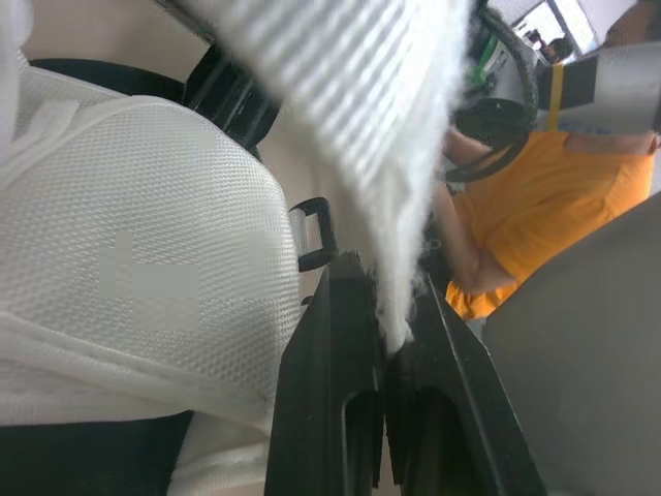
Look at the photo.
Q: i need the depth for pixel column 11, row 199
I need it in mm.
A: 77
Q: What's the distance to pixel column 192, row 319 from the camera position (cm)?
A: 8.4
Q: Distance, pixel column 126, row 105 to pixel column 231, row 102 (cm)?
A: 6.1
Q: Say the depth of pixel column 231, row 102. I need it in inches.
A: 6.4
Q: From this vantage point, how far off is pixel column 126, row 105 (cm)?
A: 10.8
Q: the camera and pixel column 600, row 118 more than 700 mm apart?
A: nope
